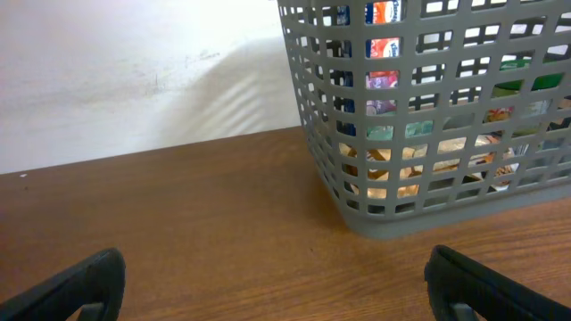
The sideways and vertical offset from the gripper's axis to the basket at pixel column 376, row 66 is 6.3 centimeters to the right and 4.3 centimeters up.
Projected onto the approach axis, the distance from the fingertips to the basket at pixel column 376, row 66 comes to 14.1 centimeters.
